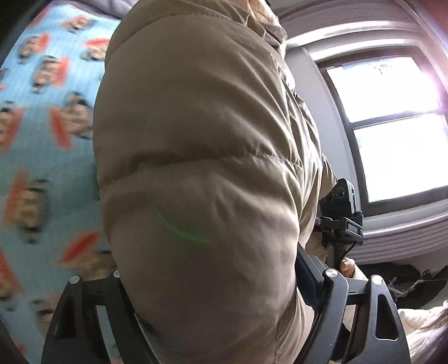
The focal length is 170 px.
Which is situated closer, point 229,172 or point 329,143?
point 229,172

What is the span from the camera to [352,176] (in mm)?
953

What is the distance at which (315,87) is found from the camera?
3.205 feet

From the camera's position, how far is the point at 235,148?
6.2cm

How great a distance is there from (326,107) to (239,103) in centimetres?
128.0

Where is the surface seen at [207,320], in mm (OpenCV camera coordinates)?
(-7, 51, 53)

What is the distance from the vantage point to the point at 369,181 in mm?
929

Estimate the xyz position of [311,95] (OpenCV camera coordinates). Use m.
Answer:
(0.626, -0.696, 1.004)

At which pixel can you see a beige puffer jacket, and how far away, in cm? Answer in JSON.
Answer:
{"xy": [196, 173], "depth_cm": 5.7}

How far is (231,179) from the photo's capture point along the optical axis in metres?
0.060

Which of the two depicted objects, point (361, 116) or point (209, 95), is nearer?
point (209, 95)

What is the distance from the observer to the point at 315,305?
6.7 centimetres

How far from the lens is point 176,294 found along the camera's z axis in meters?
0.053

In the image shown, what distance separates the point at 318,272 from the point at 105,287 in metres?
0.111

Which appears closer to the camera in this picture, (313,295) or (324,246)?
(313,295)

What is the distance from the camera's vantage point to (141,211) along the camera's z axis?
54 millimetres

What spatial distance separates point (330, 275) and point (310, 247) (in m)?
0.145

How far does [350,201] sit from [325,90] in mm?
1203
